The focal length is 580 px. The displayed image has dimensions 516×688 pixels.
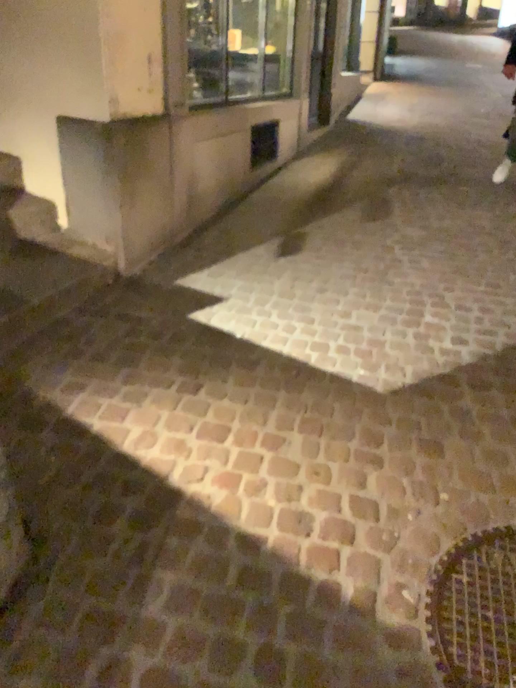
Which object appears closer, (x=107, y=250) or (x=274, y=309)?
(x=274, y=309)

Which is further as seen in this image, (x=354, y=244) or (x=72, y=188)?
(x=354, y=244)

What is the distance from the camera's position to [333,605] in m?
1.40

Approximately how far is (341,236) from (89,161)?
5.18ft

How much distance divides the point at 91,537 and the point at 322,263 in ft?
6.89

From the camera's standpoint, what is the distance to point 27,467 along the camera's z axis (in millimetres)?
1719

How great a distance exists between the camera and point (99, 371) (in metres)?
2.19

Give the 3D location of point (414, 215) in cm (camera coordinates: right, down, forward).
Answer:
(108, -84, 400)

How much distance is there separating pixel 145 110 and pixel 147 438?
1781mm

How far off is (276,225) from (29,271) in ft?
5.41

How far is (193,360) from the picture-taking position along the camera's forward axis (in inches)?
90.4

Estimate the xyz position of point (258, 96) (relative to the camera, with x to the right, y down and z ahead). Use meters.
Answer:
(0.01, -1.90, 4.60)

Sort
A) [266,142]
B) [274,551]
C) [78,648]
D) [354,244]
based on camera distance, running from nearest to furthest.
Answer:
[78,648], [274,551], [354,244], [266,142]

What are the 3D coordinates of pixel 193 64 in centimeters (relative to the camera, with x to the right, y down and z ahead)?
(-38, -163, 348)

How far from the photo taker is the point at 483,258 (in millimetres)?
3357

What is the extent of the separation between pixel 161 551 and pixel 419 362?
4.32 ft

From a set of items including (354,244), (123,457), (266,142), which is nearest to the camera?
(123,457)

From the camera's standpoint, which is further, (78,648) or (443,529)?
(443,529)

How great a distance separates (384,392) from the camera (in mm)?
2164

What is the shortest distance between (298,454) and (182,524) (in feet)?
1.47

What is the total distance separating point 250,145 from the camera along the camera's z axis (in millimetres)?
4535

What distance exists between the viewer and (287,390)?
2.15m

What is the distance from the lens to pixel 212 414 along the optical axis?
2.00 m
